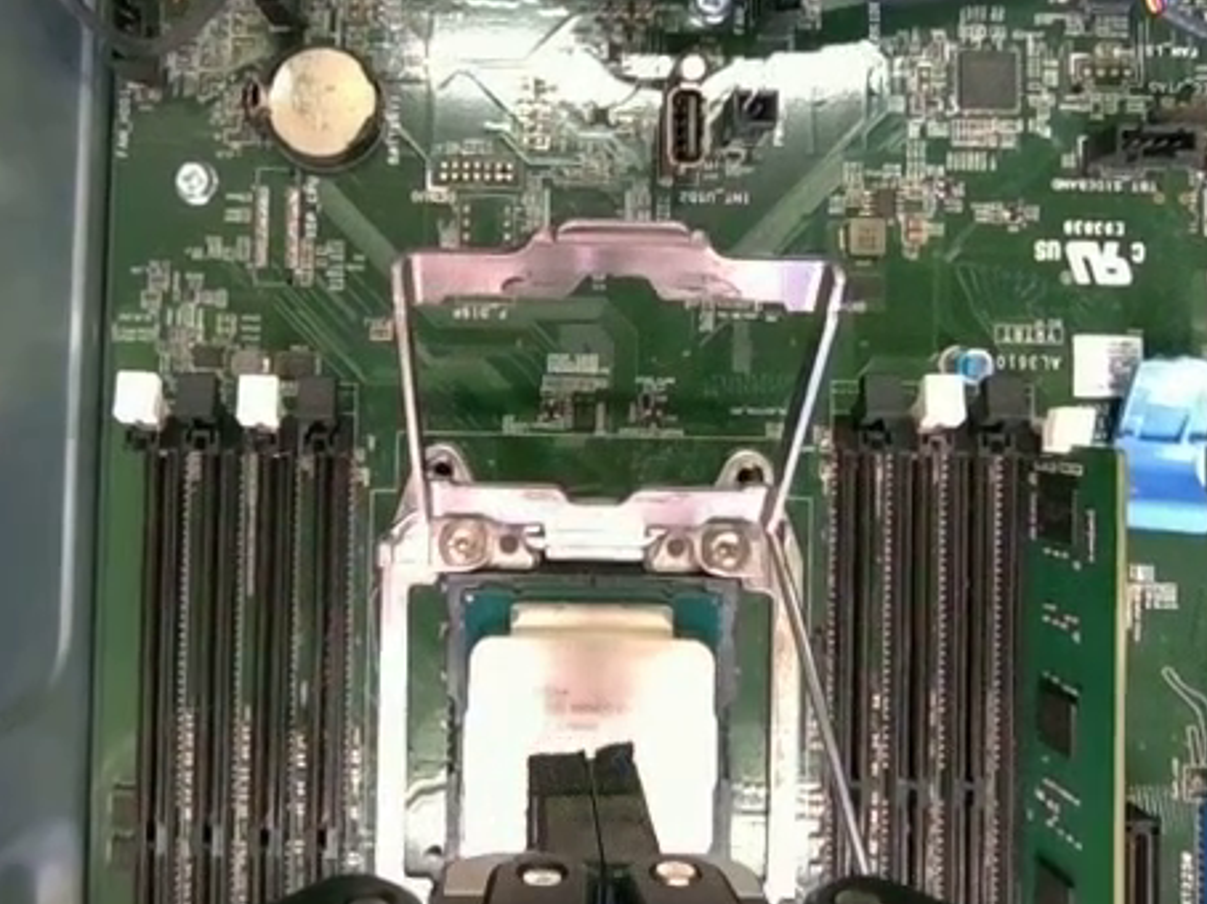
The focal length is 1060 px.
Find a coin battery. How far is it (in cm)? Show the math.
Position in the image: (323, 105)
Edge pixels: (283, 144), (363, 64)
Size in the image = sqrt((363 - 283)**2 + (144 - 64)**2) = 113 px
Physical size ~ 2.1 cm
Depth = focal length * physical size / size in the image = 1060 * 2.1 / 113 = 19.7 cm
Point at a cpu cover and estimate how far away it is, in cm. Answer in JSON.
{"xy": [623, 267], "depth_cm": 14.1}
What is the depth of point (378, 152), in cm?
19.5
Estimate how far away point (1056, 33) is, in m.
0.195
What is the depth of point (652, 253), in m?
0.138
